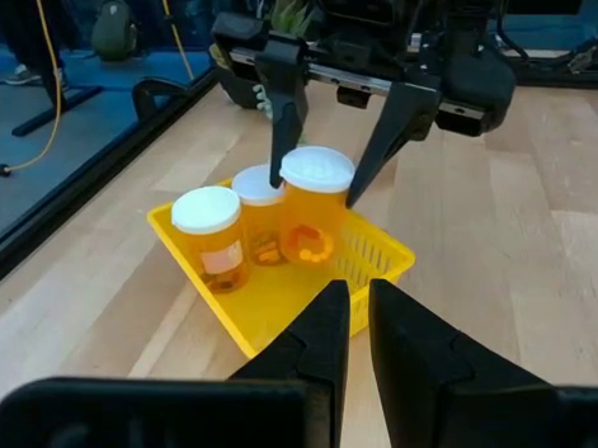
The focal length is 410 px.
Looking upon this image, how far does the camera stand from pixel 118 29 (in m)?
3.279

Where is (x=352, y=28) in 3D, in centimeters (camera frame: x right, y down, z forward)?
(3.3, -12.0, 25.1)

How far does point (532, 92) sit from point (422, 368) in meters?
0.623

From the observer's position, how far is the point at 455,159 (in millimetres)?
434

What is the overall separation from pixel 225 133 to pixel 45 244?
0.234 meters

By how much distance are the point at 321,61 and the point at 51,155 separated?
250.3 cm

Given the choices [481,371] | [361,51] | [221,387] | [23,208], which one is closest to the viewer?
[221,387]

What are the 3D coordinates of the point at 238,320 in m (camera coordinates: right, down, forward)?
(-0.041, 0.066, 0.281)

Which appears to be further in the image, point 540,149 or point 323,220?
point 540,149

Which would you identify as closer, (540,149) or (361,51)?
(361,51)

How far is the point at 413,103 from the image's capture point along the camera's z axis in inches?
9.38

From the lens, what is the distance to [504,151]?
0.440 m

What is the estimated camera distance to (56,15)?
131.71 inches

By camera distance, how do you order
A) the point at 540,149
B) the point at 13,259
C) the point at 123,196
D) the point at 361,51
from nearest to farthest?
the point at 361,51 → the point at 13,259 → the point at 123,196 → the point at 540,149

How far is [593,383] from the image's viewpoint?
9.13 inches

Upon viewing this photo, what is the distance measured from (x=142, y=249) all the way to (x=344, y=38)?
0.747ft

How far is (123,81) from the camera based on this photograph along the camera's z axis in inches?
125.03

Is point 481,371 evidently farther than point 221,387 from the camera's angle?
Yes

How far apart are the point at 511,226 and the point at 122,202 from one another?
356mm

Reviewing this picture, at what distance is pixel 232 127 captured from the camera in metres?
0.516

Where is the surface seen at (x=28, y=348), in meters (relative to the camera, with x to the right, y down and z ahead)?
(-0.178, 0.082, 0.272)

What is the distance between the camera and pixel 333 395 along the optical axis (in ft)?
0.196

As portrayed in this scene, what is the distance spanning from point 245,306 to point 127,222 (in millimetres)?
156
